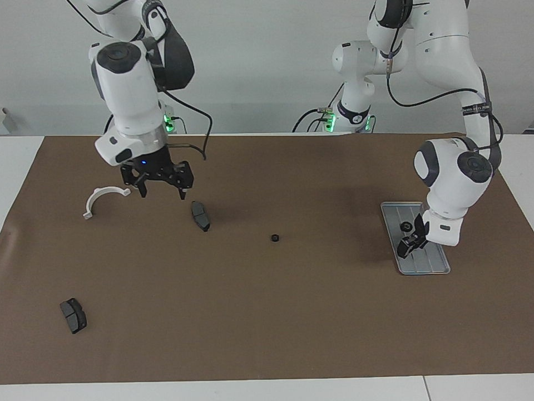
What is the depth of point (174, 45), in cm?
61.8
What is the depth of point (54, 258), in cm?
94.5
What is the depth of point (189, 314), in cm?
86.3
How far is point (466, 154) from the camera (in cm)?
68.8
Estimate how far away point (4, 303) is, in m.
0.868
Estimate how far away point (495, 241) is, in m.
1.008
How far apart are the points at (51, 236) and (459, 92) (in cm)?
113.0
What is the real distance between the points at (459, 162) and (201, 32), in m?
1.302
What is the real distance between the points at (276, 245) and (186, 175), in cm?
38.3
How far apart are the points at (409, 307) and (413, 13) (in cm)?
71.3
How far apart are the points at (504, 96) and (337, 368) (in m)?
1.952
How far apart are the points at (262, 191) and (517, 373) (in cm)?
79.3
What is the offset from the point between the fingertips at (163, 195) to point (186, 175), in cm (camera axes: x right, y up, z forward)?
6.7, 4.1, -7.7
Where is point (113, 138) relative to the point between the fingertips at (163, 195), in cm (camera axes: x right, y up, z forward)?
-4.4, 9.9, -17.8
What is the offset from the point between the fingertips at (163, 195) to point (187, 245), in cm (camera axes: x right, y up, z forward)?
2.0, -14.2, 18.0
